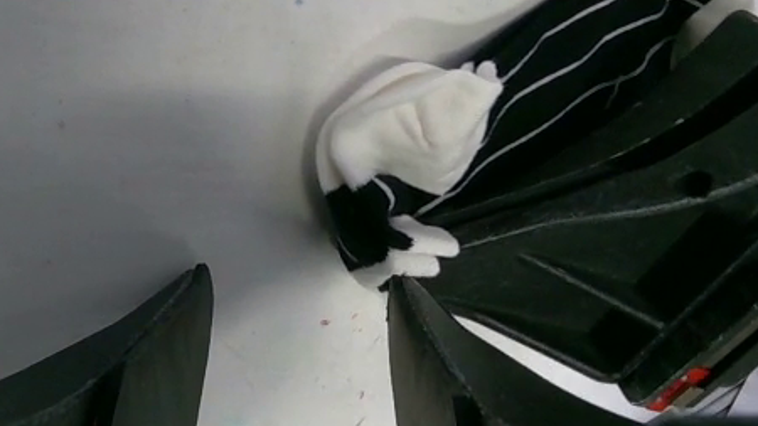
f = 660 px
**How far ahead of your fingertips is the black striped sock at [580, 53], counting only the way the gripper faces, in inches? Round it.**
approximately 3 in

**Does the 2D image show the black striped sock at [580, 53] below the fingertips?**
nope

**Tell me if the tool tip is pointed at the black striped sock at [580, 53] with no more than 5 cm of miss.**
nope

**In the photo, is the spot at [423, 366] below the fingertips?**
yep

